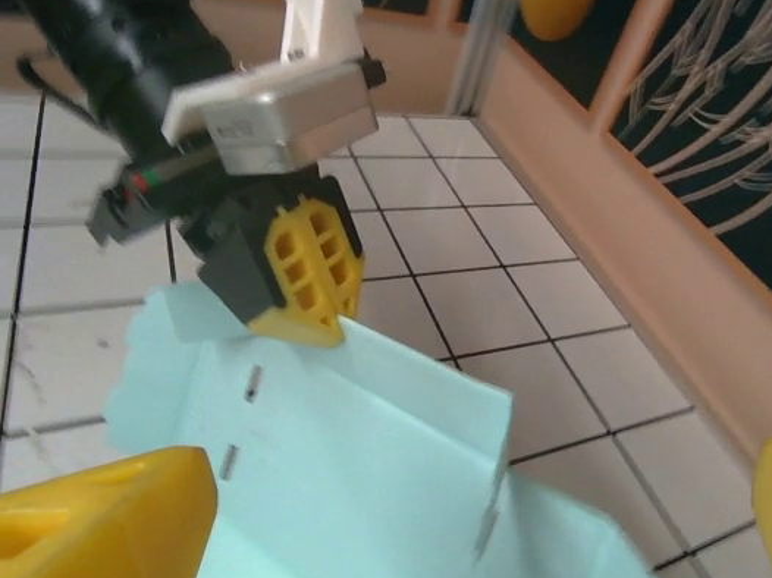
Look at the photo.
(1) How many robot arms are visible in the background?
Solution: One robot arm is visible, reaching in from the upper left.
(2) Needed: the hand-frame displacement taking the fingertips to the sheet at (338, 474).
Solution: 0.063 m to the left, 0.135 m down and 0.126 m forward
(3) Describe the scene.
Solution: A black and white robot arm with a yellow-tipped gripper is holding the edge of a light blue folded sheet, which looks like an unfolded box. The sheet lies on a surface of white tiles with dark lines, beside a peach-colored frame. Parts of other yellow gripper fingers show at the edges of the view.
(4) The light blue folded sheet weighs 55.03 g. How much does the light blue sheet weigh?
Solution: 55.03 g
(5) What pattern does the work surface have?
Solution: It has a grid of white tiles separated by dark lines.
